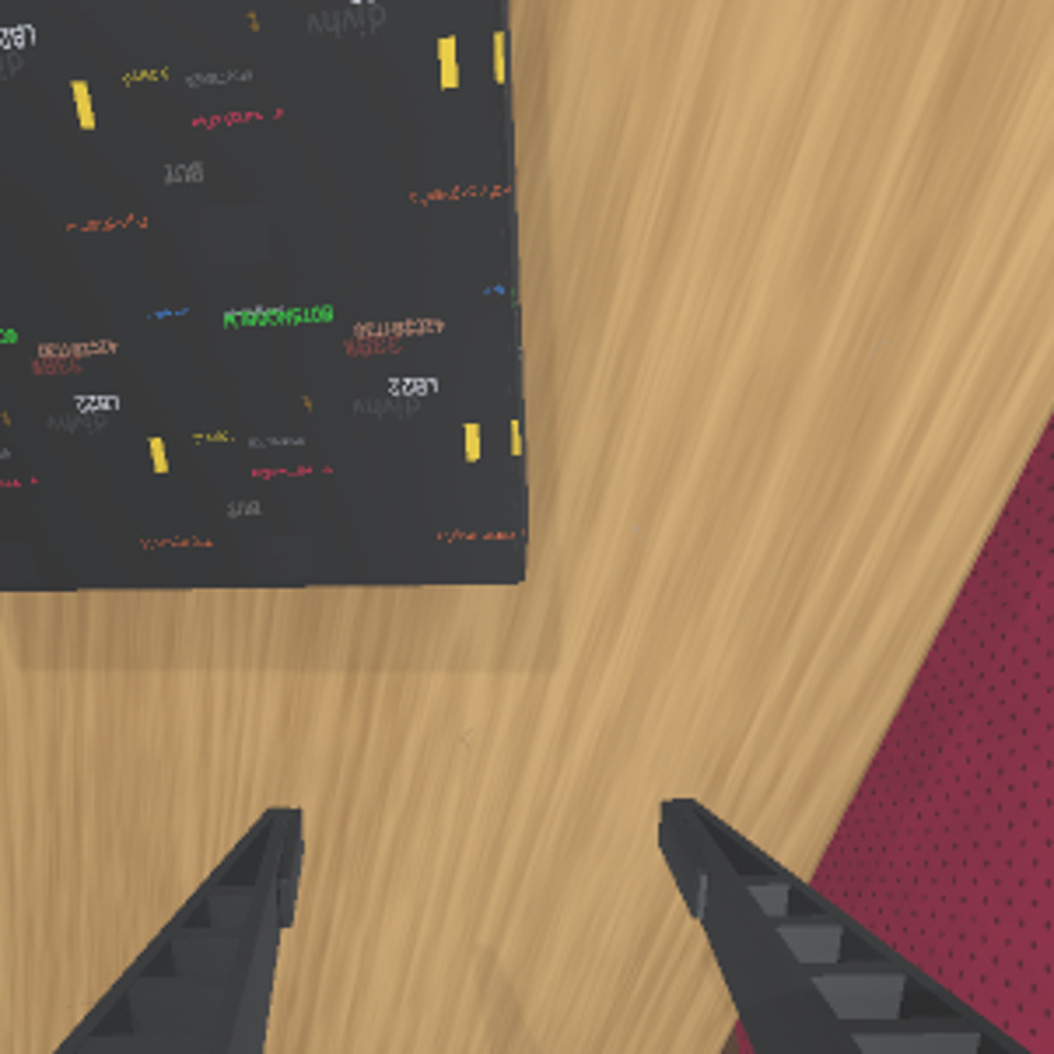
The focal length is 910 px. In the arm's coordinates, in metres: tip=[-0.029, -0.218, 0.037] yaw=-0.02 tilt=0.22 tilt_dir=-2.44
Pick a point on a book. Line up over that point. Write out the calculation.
Book: at (138, 218)
Where the gripper would land: (507, 586)
Error right in the image: about -0.055 m
Error up in the image: about 0.071 m
Image right, in the arm's axes = (cos(yaw), sin(yaw)) = (cos(-0.02), sin(-0.02)) = (1.000, -0.020)
Image up, in the arm's axes = (-sin(yaw), cos(yaw)) = (0.020, 1.000)
Move = error right * image right + error up * image up = -0.055 * (1.000, -0.020) + 0.071 * (0.020, 1.000) = (-0.054, 0.072) m
New position = tip + move = (-0.029, -0.218) + (-0.054, 0.072) = (-0.083, -0.146) m
Length of the move = sqrt((-0.054)^2 + 0.072^2) = 0.090 m
Lined up to begin with (within 0.02 m)? 0.090 >= 0.02, so no
